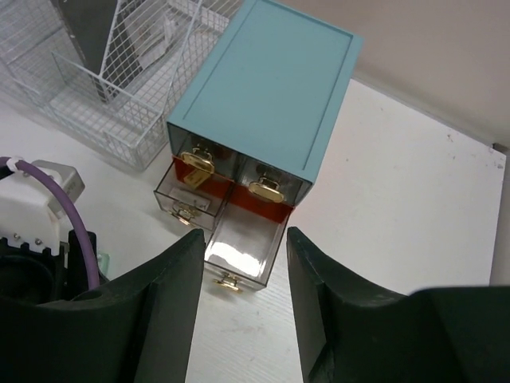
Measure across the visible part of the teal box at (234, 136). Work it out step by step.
True span ≈ 16.0 cm
Opposite edges: (172, 111), (318, 171)
Apparent span = √((318 − 172)² + (171 − 111)²) = 158 px
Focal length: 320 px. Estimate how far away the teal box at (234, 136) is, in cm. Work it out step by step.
Distance = focal length × true span / apparent span = 320 × 16.0 / 158 = 32.4 cm
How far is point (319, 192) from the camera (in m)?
0.477
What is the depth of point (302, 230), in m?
0.449
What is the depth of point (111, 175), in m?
0.437
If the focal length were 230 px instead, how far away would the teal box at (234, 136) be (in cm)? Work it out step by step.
Distance = focal length × true span / apparent span = 230 × 16.0 / 158 = 23.3 cm
